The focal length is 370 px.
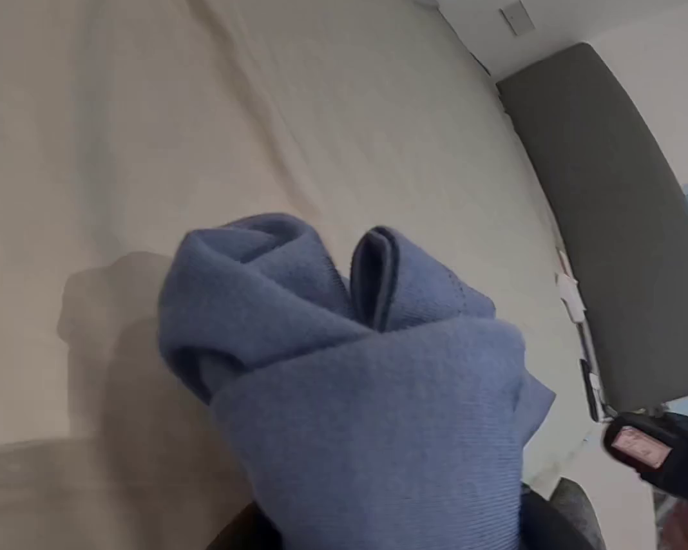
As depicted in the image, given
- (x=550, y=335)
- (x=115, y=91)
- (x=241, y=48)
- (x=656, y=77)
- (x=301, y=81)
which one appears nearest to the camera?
(x=115, y=91)

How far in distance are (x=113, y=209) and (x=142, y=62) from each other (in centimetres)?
9.1

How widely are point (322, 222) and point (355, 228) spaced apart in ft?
0.110

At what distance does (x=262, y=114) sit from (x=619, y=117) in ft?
4.785

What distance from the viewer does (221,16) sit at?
217 millimetres

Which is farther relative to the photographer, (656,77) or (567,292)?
(656,77)

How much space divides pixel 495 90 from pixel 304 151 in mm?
1585

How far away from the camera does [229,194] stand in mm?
178

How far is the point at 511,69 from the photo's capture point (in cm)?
143.6

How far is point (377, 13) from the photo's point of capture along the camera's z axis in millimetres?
504

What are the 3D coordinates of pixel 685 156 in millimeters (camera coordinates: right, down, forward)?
(1208, -477, 895)

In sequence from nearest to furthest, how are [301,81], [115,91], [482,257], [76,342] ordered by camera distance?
[76,342] < [115,91] < [301,81] < [482,257]

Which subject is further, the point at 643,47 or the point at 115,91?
the point at 643,47

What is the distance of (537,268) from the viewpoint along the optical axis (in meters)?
0.698

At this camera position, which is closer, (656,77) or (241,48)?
(241,48)

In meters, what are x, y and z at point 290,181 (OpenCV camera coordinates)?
(-0.033, -0.056, 0.217)

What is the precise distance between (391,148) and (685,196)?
136.9 cm

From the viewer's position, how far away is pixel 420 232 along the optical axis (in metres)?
0.325

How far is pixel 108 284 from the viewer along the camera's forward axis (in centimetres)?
12.0

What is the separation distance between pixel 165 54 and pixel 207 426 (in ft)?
0.634

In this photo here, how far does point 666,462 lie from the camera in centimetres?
15.3

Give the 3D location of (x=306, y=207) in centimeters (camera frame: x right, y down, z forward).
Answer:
(-2.3, -4.1, 21.9)

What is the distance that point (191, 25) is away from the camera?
193mm
